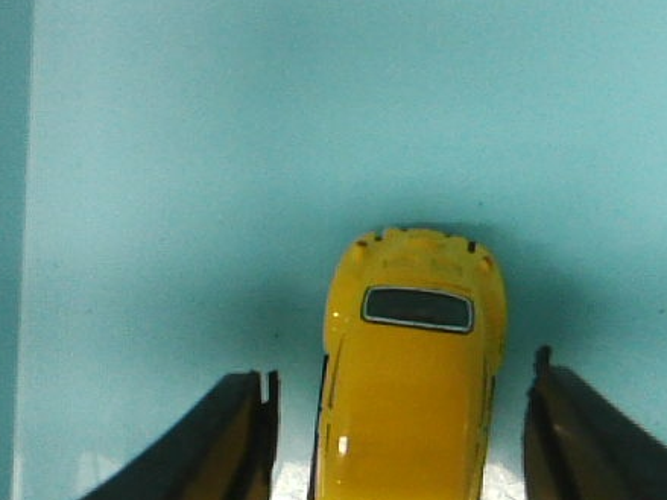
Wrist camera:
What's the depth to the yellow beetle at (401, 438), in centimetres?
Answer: 14.9 cm.
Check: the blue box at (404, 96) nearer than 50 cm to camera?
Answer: Yes.
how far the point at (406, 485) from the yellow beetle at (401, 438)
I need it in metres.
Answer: 0.009 m.
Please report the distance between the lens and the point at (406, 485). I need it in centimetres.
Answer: 14.7 cm.
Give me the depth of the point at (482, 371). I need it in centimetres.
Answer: 15.5 cm.
